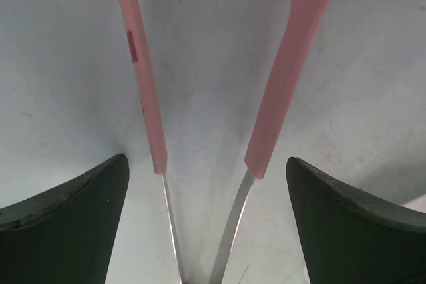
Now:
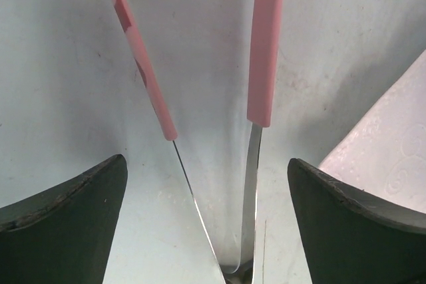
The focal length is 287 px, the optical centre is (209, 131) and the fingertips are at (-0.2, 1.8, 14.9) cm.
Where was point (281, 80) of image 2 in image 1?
[318, 148]
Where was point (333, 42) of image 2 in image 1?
[383, 131]
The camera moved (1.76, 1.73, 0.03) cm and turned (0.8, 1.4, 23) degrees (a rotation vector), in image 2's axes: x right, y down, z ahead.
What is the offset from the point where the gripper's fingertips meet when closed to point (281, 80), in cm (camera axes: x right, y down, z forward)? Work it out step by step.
Same point in image 1: (318, 148)
Lens distortion: small
Corrected for the turn = (318, 148) rotated by (-0.8, -1.4, -23) degrees = (309, 110)
Disparity in y = 110 - 80 = 30 px
Pixels from centre = 110 - 131 = -21 px
Depth = (focal length · move down - pixels from centre · move ahead) / disparity = (287 · 1.73 - (-21) · 0.03) / 30 = (496.51 - (-0.63)) / 30 = 497.14 / 30 = 16.6 cm
Right of the camera = (x - centre x) · depth / focal length = (281 - 209) · 16.6 / 287 = 4.2 cm
Down from the camera = (y - centre y) · depth / focal length = (80 - 131) · 16.6 / 287 = -2.9 cm
From the fingertips = (right, down, depth) - fingertips = (4.2, -2.9, 16.6) - (-0.2, 1.8, 14.9) = (4.4, -4.7, 1.7) cm
Between the fingers? no
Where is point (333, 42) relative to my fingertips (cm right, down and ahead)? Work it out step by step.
Same point in image 1: (383, 131)
Lens distortion: small
Corrected for the turn = (383, 131) rotated by (-0.8, -1.4, -23) degrees = (361, 69)
Disparity in x = 361 - 333 = 28 px
Pixels from centre = 361 - 209 = 152 px
Depth = (focal length · move right - pixels from centre · move ahead) / disparity = (287 · 1.76 - 152 · 0.03) / 28 = (505.12 - 4.56) / 28 = 500.56 / 28 = 17.9 cm
Right of the camera = (x - centre x) · depth / focal length = (333 - 209) · 17.9 / 287 = 7.7 cm
Down from the camera = (y - centre y) · depth / focal length = (42 - 131) · 17.9 / 287 = -5.6 cm
From the fingertips = (right, down, depth) - fingertips = (7.7, -5.6, 17.9) - (-0.2, 1.8, 14.9) = (7.9, -7.4, 3.0) cm
Between the fingers? no
